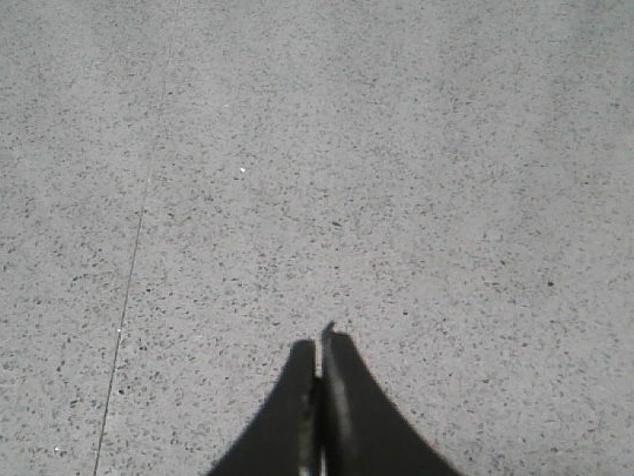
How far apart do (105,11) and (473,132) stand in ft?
1.195

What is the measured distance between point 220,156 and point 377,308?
0.163 metres

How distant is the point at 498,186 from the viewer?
379mm

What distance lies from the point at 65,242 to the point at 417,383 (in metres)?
0.228

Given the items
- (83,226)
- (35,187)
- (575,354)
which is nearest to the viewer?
(575,354)

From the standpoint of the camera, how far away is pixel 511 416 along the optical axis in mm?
281

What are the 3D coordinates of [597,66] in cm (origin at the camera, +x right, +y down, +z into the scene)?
(22.2, -13.6, 46.0)

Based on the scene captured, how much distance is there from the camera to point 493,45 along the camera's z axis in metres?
0.484

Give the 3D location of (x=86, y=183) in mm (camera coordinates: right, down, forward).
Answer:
(-156, -37, 392)

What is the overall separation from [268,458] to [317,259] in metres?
0.271

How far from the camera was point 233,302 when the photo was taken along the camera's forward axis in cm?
32.7

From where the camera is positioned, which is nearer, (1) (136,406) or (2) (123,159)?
(1) (136,406)

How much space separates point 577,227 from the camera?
0.355 metres

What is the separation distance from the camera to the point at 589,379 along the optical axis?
292mm

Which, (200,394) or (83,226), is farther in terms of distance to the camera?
(83,226)

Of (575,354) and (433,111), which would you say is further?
(433,111)

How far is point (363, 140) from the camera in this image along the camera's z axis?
0.412 meters

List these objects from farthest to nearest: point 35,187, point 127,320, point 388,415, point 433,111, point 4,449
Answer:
point 433,111 → point 35,187 → point 127,320 → point 4,449 → point 388,415

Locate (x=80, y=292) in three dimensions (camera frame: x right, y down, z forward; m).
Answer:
(-0.136, 0.031, 0.335)

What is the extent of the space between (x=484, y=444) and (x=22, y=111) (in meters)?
0.401

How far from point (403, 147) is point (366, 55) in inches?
4.62

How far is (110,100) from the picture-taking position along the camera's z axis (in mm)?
452

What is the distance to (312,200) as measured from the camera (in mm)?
376
